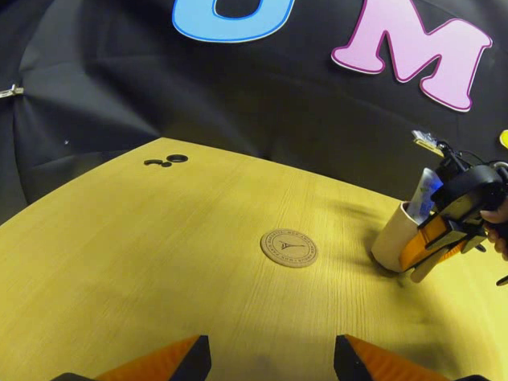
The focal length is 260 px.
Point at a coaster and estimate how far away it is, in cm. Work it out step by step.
Pixel: (289, 247)
Opposite edges: (259, 242), (318, 254)
Apparent size = √((318 − 259)² + (254 − 242)²) = 60 px
Actual size ≈ 9.0 cm
Depth = focal length × actual size ÷ apparent size = 260 × 9.0 ÷ 60 = 39.0 cm
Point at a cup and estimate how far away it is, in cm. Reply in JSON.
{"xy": [393, 237], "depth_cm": 36.2}
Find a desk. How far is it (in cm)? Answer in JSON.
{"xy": [124, 269], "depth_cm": 26.9}
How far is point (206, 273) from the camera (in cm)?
30.2
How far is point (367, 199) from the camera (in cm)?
61.3
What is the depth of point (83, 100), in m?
0.462
